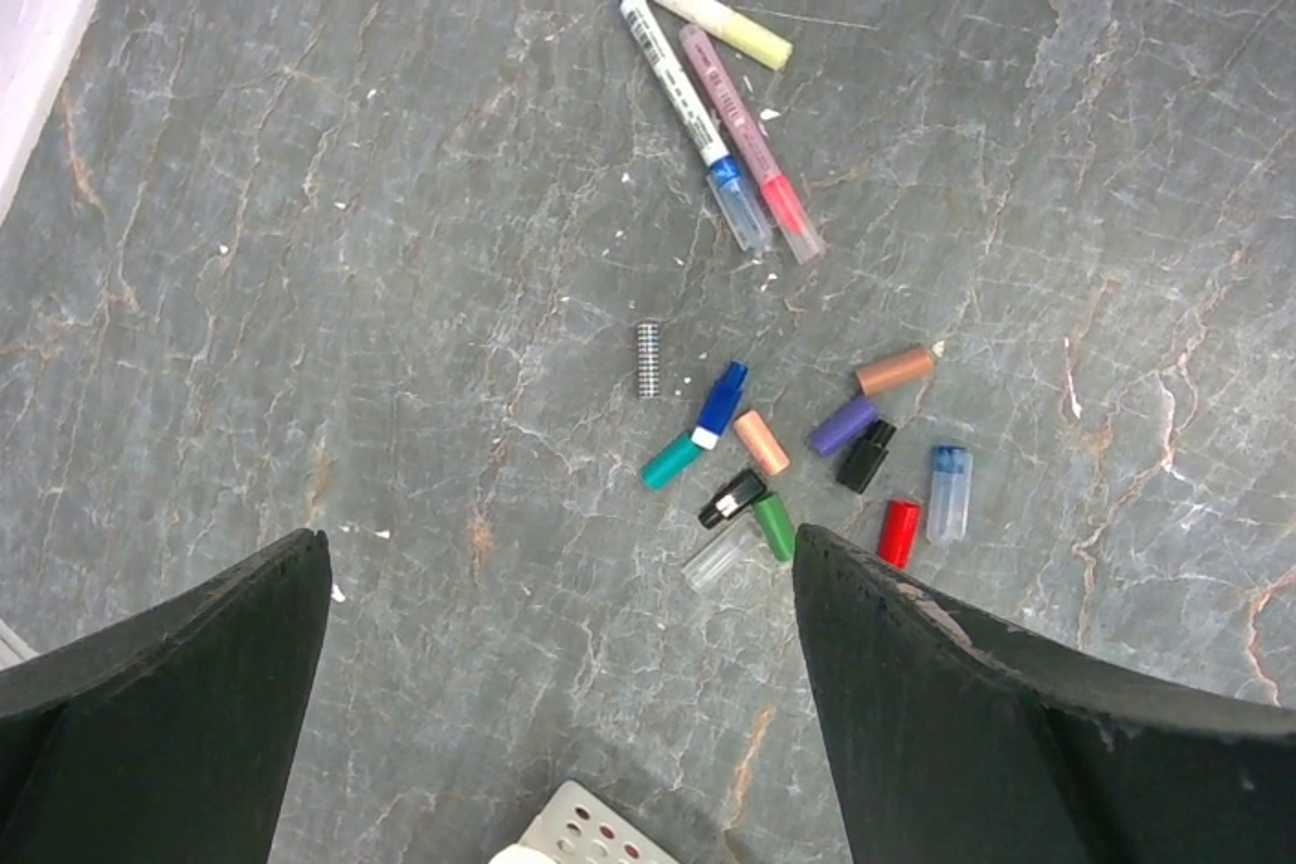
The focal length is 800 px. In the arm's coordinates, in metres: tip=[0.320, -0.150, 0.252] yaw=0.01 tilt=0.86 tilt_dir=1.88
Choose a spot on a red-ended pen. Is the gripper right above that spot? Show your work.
Red-ended pen: at (742, 127)
Where the gripper would land: (727, 448)
Gap right in the image ≈ 0.008 m
Gap up in the image ≈ 0.143 m
Image right, in the arm's axes = (cos(yaw), sin(yaw)) = (cos(0.01), sin(0.01)) = (1.000, 0.010)
Image up, in the arm's axes = (-sin(yaw), cos(yaw)) = (-0.010, 1.000)
Move = gap right × image right + gap up × image up = 0.008 × (1.000, 0.010) + 0.143 × (-0.010, 1.000) = (0.007, 0.143) m
New position = tip + move = (0.320, -0.150) + (0.007, 0.143) = (0.327, -0.007) m
Distance to move = √(0.007² + 0.143²) = 0.143 m
Lined up (within 0.02 m)? 0.143 ≥ 0.02, so no
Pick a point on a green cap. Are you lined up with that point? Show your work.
Green cap: at (770, 509)
Where the gripper would land: (727, 448)
Gap right in the image ≈ 0.021 m
Gap up in the image ≈ -0.026 m
Image right, in the arm's axes = (cos(yaw), sin(yaw)) = (cos(0.01), sin(0.01)) = (1.000, 0.010)
Image up, in the arm's axes = (-sin(yaw), cos(yaw)) = (-0.010, 1.000)
Move = gap right × image right + gap up × image up = 0.021 × (1.000, 0.010) + (-0.026) × (-0.010, 1.000) = (0.021, -0.026) m
New position = tip + move = (0.320, -0.150) + (0.021, -0.026) = (0.341, -0.176) m
Distance to move = √(0.021² + (-0.026)²) = 0.033 m
Lined up (within 0.02 m)? 0.033 ≥ 0.02, so no
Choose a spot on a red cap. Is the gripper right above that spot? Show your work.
Red cap: at (904, 512)
Where the gripper would land: (727, 448)
Gap right in the image ≈ 0.078 m
Gap up in the image ≈ -0.026 m
Image right, in the arm's axes = (cos(yaw), sin(yaw)) = (cos(0.01), sin(0.01)) = (1.000, 0.010)
Image up, in the arm's axes = (-sin(yaw), cos(yaw)) = (-0.010, 1.000)
Move = gap right × image right + gap up × image up = 0.078 × (1.000, 0.010) + (-0.026) × (-0.010, 1.000) = (0.078, -0.025) m
New position = tip + move = (0.320, -0.150) + (0.078, -0.025) = (0.398, -0.175) m
Distance to move = √(0.078² + (-0.025)²) = 0.082 m
Lined up (within 0.02 m)? 0.082 ≥ 0.02, so no
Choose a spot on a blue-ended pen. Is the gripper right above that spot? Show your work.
Blue-ended pen: at (731, 188)
Where the gripper would land: (727, 448)
Gap right in the image ≈ 0.003 m
Gap up in the image ≈ 0.118 m
Image right, in the arm's axes = (cos(yaw), sin(yaw)) = (cos(0.01), sin(0.01)) = (1.000, 0.010)
Image up, in the arm's axes = (-sin(yaw), cos(yaw)) = (-0.010, 1.000)
Move = gap right × image right + gap up × image up = 0.003 × (1.000, 0.010) + 0.118 × (-0.010, 1.000) = (0.002, 0.118) m
New position = tip + move = (0.320, -0.150) + (0.002, 0.118) = (0.322, -0.032) m
Distance to move = √(0.002² + 0.118²) = 0.118 m
Lined up (within 0.02 m)? 0.118 ≥ 0.02, so no
